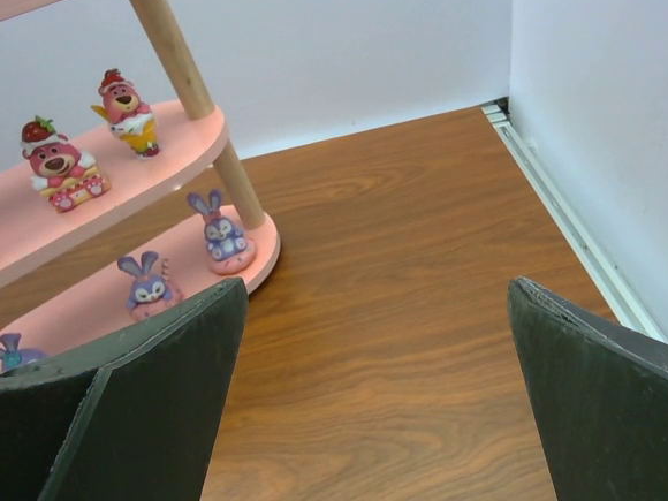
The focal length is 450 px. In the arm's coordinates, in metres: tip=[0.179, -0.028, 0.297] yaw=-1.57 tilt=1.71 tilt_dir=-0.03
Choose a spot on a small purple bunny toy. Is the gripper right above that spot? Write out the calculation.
Small purple bunny toy: at (8, 340)
Where the gripper would land: below the image
Error right in the image ≈ -0.377 m
Error up in the image ≈ 0.141 m
Image right, in the arm's axes = (cos(yaw), sin(yaw)) = (cos(-1.57), sin(-1.57)) = (0.001, -1.000)
Image up, in the arm's axes = (-sin(yaw), cos(yaw)) = (1.000, 0.001)
Move = error right × image right + error up × image up = -0.377 × (0.001, -1.000) + 0.141 × (1.000, 0.001) = (0.141, 0.377) m
Target = tip + move = (0.179, -0.028) + (0.141, 0.377) = (0.320, 0.349) m
Length of the move = √(0.141² + 0.377²) = 0.403 m
Lined up (within 0.02 m)? 0.403 ≥ 0.02, so no
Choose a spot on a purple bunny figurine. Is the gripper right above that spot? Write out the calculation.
Purple bunny figurine: at (154, 293)
Where the gripper would land: below the image
Error right in the image ≈ -0.277 m
Error up in the image ≈ 0.211 m
Image right, in the arm's axes = (cos(yaw), sin(yaw)) = (cos(-1.57), sin(-1.57)) = (0.001, -1.000)
Image up, in the arm's axes = (-sin(yaw), cos(yaw)) = (1.000, 0.001)
Move = error right × image right + error up × image up = -0.277 × (0.001, -1.000) + 0.211 × (1.000, 0.001) = (0.211, 0.277) m
Target = tip + move = (0.179, -0.028) + (0.211, 0.277) = (0.390, 0.249) m
Length of the move = √(0.211² + 0.277²) = 0.348 m
Lined up (within 0.02 m)? 0.348 ≥ 0.02, so no
